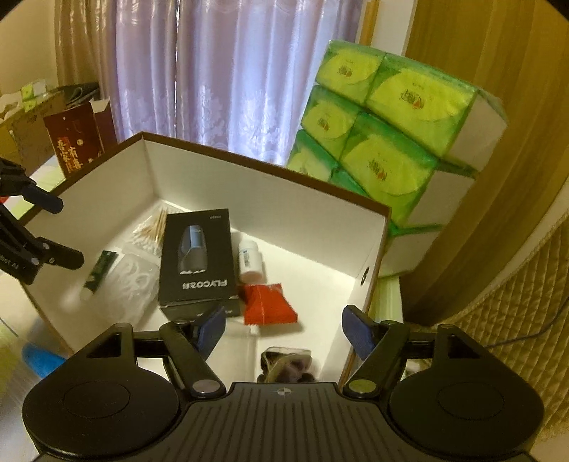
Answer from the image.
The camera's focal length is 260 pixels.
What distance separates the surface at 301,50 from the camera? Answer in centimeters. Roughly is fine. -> 94 centimeters
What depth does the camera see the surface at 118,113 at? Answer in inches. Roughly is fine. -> 48 inches
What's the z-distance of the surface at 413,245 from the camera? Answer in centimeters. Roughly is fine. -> 29 centimeters
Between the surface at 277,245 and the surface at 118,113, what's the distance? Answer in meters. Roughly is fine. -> 1.52 meters
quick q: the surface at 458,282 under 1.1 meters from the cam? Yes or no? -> yes
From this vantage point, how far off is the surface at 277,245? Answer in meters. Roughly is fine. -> 0.35 meters
